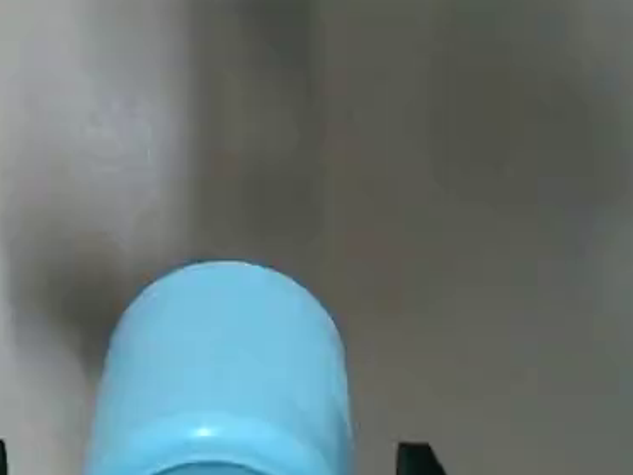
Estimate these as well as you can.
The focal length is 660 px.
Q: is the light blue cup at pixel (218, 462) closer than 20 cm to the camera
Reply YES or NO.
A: YES
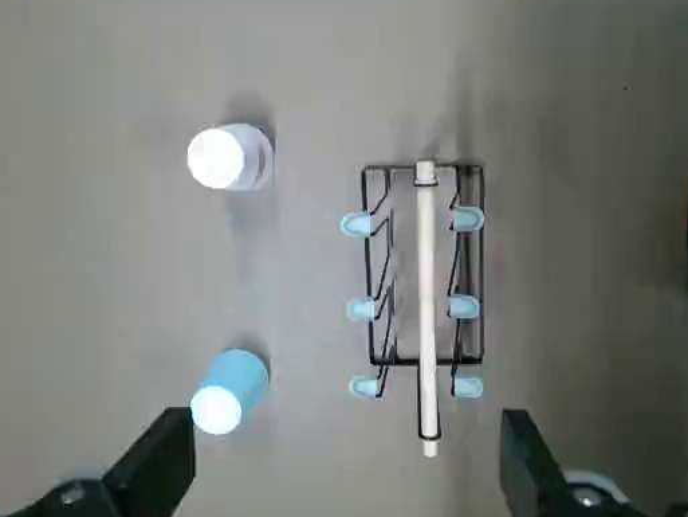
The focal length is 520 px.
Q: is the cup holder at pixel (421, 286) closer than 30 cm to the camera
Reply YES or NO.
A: NO
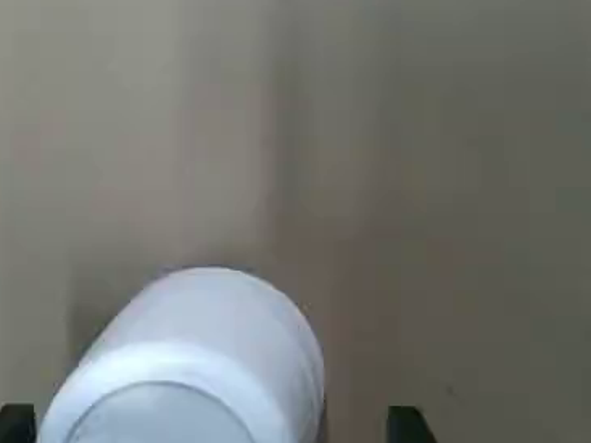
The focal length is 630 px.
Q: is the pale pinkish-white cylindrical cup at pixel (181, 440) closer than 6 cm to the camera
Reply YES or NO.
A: NO
